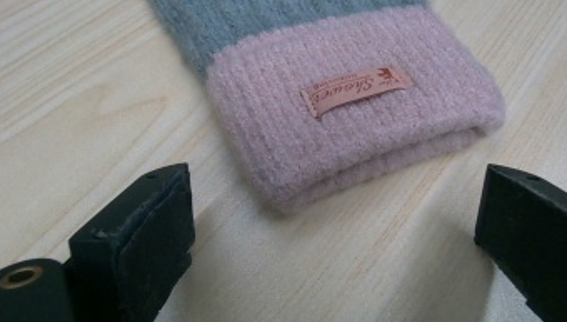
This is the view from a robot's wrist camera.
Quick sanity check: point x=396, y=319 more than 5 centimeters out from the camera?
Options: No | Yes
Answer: Yes
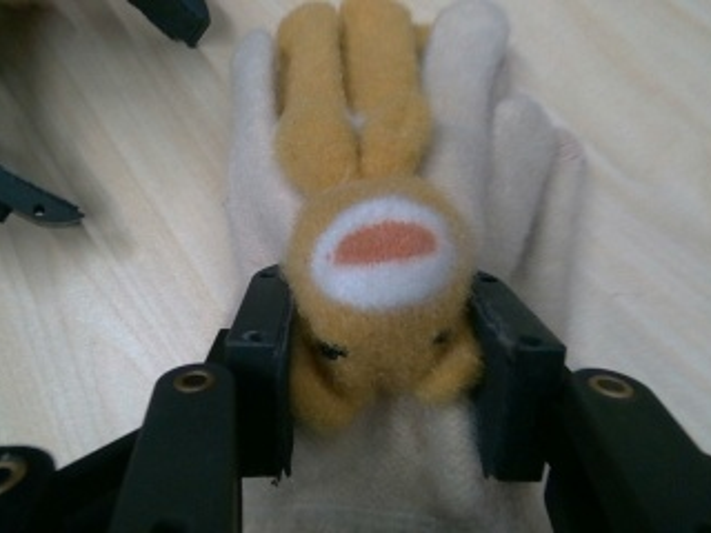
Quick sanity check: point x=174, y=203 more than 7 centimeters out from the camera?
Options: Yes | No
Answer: Yes
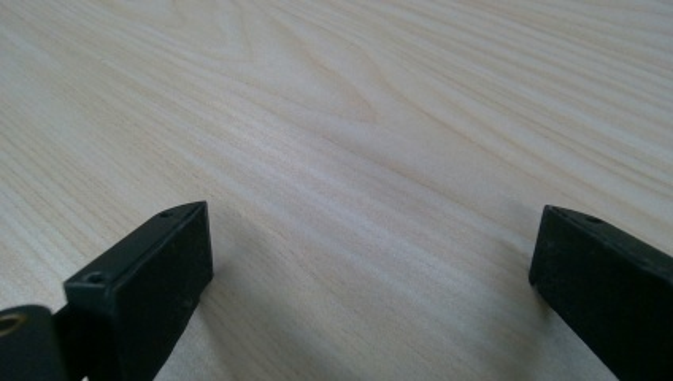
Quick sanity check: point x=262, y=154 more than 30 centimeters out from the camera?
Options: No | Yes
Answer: No
